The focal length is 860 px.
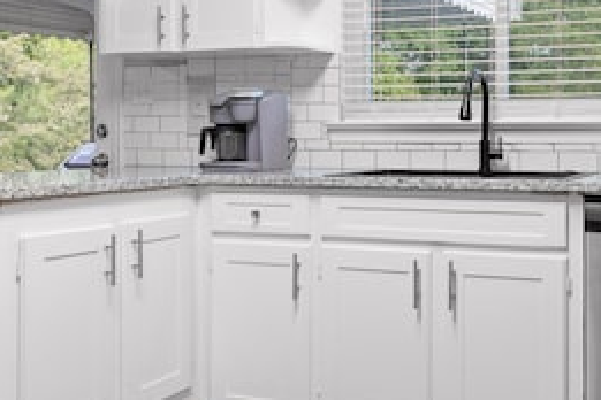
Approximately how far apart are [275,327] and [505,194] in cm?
98

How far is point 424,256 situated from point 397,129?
874 millimetres

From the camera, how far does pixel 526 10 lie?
3.34 metres

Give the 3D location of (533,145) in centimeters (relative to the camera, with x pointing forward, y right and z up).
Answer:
(327, 90, 21)

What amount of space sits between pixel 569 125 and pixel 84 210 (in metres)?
1.75

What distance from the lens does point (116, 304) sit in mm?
2897

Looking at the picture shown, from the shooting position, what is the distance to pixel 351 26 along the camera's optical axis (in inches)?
145

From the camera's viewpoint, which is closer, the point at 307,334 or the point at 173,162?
the point at 307,334

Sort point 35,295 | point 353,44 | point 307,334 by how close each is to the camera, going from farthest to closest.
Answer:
point 353,44, point 307,334, point 35,295

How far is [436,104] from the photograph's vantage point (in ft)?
11.6

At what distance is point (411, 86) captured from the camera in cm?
359

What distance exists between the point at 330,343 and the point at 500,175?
0.89 meters

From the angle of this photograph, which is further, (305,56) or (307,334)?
(305,56)

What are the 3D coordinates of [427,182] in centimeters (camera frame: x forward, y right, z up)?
(277, 41, 6)

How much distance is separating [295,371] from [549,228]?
3.43 ft

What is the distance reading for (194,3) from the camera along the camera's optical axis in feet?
11.9

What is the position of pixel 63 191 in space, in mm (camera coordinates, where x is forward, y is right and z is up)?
(2603, -661, 28)

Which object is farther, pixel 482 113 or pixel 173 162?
pixel 173 162

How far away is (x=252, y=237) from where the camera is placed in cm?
317

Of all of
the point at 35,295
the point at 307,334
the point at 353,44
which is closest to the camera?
the point at 35,295

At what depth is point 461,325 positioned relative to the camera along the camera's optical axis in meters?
2.77

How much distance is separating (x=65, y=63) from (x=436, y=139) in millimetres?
2112

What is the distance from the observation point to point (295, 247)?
3.07 m
